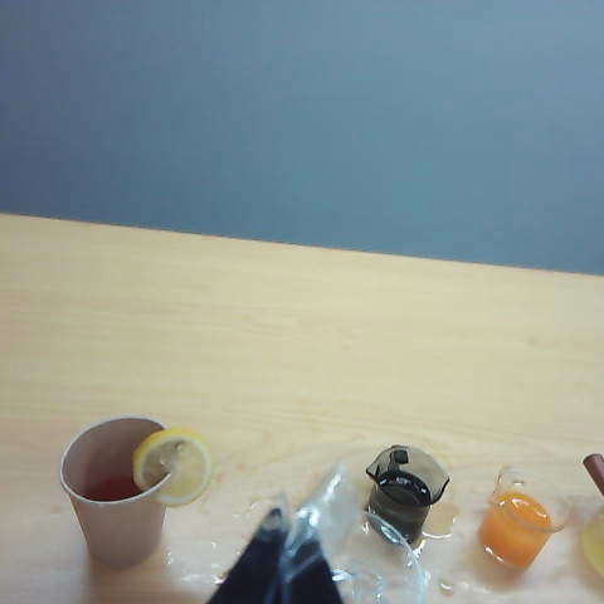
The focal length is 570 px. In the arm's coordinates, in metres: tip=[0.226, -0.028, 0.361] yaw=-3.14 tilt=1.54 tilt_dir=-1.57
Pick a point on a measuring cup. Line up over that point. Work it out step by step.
Measuring cup: pixel (405, 485)
Where the gripper would land: below the picture
Gap right in the picture ~ 0.093 m
Gap up in the picture ~ 0.262 m
Picture right, in the arm's axes = (cos(yaw), sin(yaw)) = (cos(-3.14), sin(-3.14)) = (-1.000, -0.002)
Picture up, in the arm's axes = (-sin(yaw), cos(yaw)) = (0.002, -1.000)
Move = gap right * picture right + gap up * picture up = 0.093 * (-1.000, -0.002) + 0.262 * (0.002, -1.000) = (-0.092, -0.262) m
New position = tip + move = (0.226, -0.028) + (-0.092, -0.262) = (0.134, -0.290) m
Length of the move = sqrt((-0.092)**2 + (-0.262)**2) = 0.278 m
Already lined up (within 0.02 m)? 0.278 >= 0.02, so no
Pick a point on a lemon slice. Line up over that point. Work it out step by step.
Lemon slice: pixel (186, 468)
Where the gripper would land: below the picture
Gap right in the picture ~ -0.071 m
Gap up in the picture ~ 0.213 m
Picture right, in the arm's axes = (cos(yaw), sin(yaw)) = (cos(-3.14), sin(-3.14)) = (-1.000, -0.002)
Picture up, in the arm's axes = (-sin(yaw), cos(yaw)) = (0.002, -1.000)
Move = gap right * picture right + gap up * picture up = -0.071 * (-1.000, -0.002) + 0.213 * (0.002, -1.000) = (0.071, -0.213) m
New position = tip + move = (0.226, -0.028) + (0.071, -0.213) = (0.297, -0.241) m
Length of the move = sqrt(0.071**2 + (-0.213)**2) = 0.225 m
Already lined up (within 0.02 m)? 0.225 >= 0.02, so no
